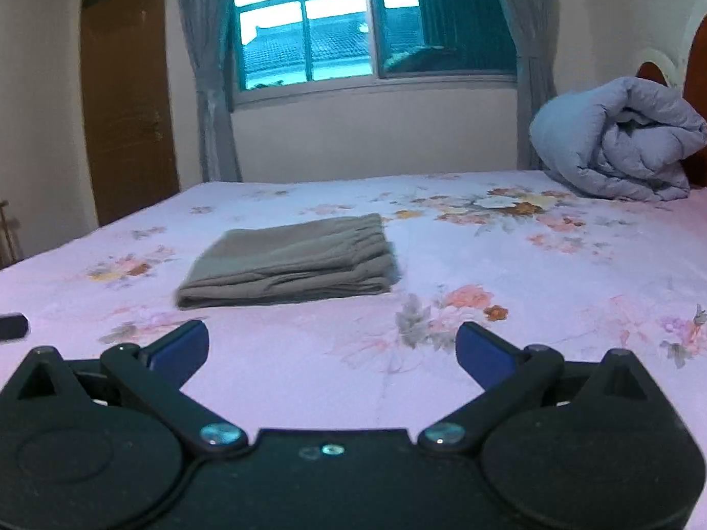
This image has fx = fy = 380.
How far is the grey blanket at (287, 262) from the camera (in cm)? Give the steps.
Actual size ≈ 28.5 cm
Edge pixels: (190, 272), (390, 252)
Size in the image = sqrt((390 - 190)^2 + (272 - 252)^2) = 201 px
Depth = focal length * actual size / size in the image = 380 * 28.5 / 201 = 53.9 cm
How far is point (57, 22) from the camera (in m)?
1.79
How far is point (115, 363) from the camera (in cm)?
7.5
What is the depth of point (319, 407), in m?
0.28
